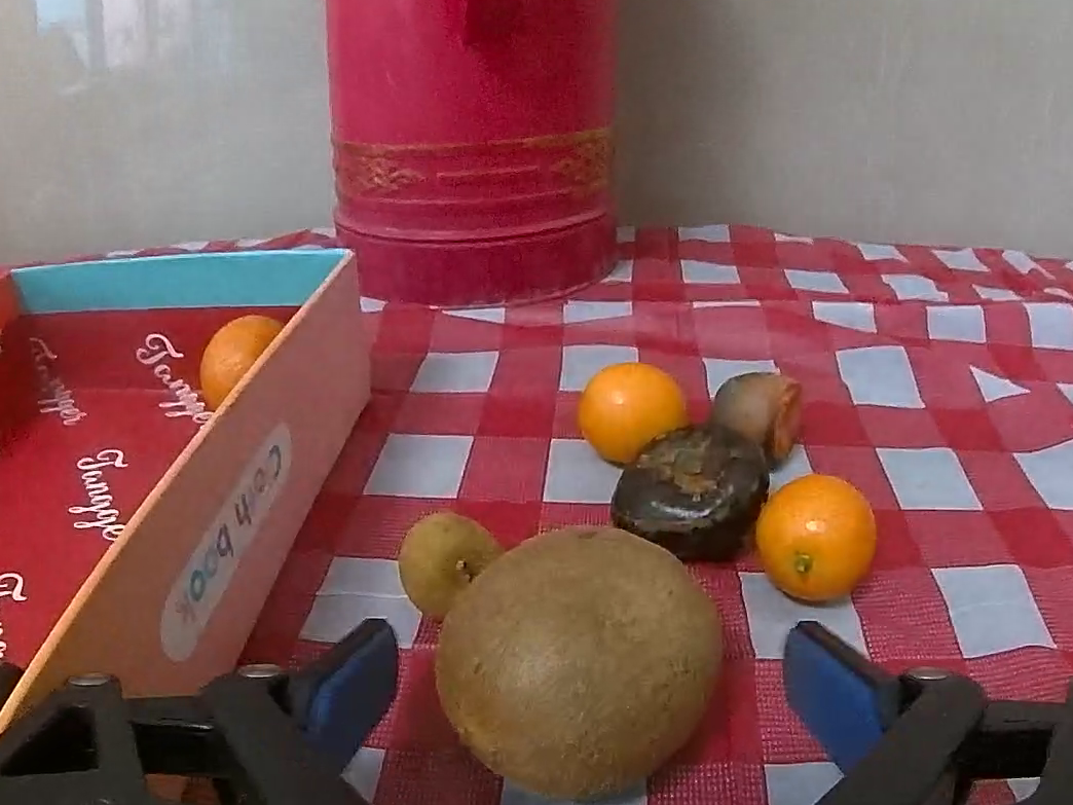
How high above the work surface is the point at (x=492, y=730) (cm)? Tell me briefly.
It's 2.7 centimetres up.
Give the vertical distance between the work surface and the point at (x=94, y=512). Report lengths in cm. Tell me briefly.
It's 0.0 centimetres up.
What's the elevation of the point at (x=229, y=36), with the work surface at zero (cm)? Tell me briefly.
It's 13.5 centimetres up.
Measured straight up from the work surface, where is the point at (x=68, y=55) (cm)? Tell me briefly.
Its height is 14.9 centimetres.
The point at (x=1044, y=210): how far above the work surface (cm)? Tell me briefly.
Its height is 2.8 centimetres.
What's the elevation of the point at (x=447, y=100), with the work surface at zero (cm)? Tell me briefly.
It's 9.6 centimetres up.
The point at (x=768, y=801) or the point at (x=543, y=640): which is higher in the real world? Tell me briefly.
The point at (x=543, y=640) is higher.
